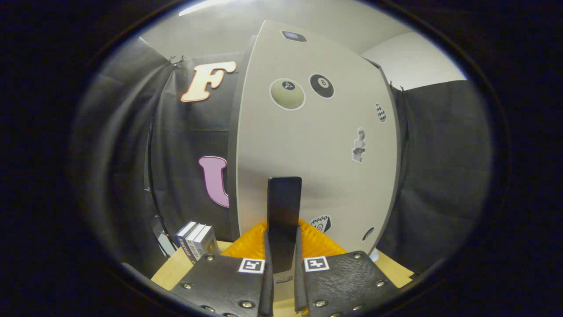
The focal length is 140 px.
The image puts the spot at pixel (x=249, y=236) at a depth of 10.4 cm.
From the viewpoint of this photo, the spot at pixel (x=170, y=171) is 58.1 cm away.
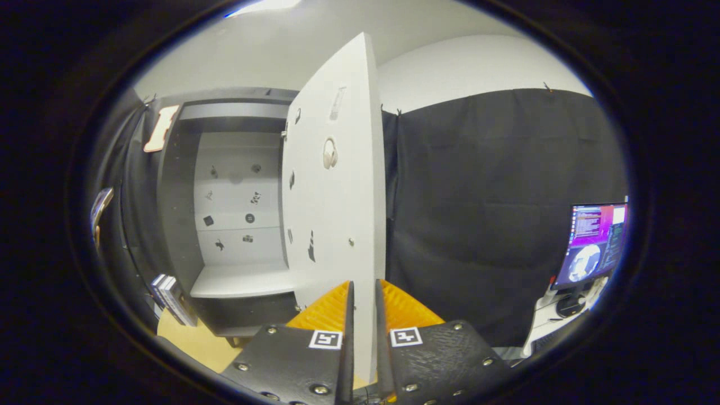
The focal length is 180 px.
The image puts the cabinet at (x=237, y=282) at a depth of 47.0 cm.
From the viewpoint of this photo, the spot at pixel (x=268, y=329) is 6.1 cm away.
